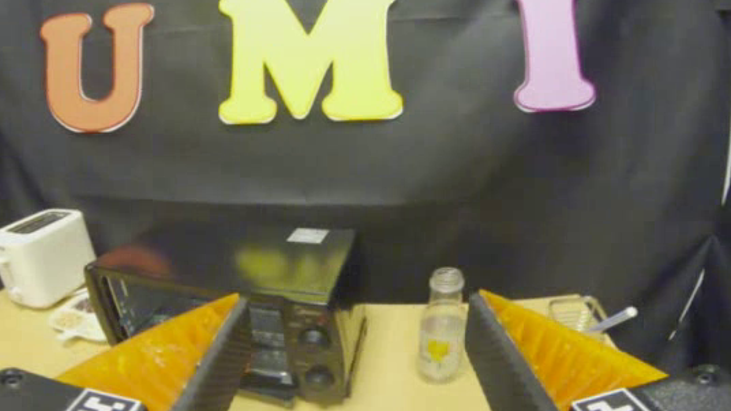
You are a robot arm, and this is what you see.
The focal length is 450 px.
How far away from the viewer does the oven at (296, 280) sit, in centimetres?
It's about 48.0 centimetres away.
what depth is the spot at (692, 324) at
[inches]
32.8 inches.
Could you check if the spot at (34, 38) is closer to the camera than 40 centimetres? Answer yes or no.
No.
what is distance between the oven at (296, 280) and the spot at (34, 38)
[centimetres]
Roughly 92.3 centimetres.
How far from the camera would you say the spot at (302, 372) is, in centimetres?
Depth: 47.7 centimetres.
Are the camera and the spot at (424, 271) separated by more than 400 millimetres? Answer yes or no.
Yes.
